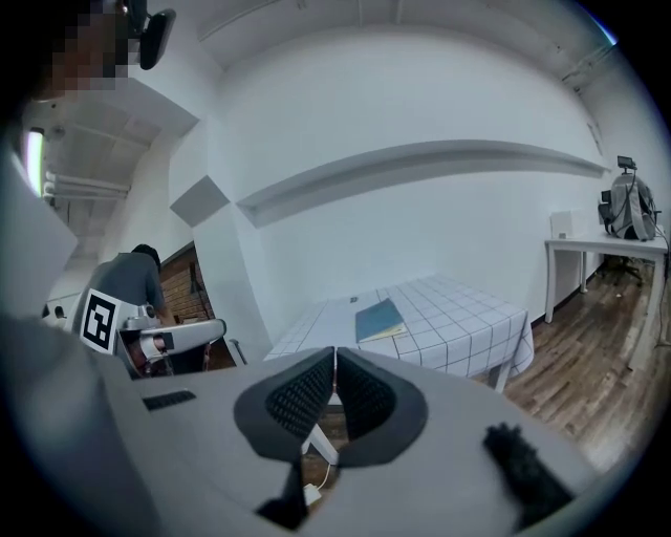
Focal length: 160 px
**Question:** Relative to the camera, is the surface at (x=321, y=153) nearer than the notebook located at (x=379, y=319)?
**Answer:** Nope.

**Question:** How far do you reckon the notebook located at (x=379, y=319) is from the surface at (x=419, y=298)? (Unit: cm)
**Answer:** Approximately 22.2cm.

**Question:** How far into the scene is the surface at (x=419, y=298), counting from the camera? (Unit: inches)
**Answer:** Approximately 23.5in.

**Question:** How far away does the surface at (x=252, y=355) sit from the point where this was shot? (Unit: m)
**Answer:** Approximately 0.851m.

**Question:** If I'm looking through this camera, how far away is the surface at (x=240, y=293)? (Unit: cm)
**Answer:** Approximately 79.8cm.

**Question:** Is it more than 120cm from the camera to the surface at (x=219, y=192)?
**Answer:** Nope.

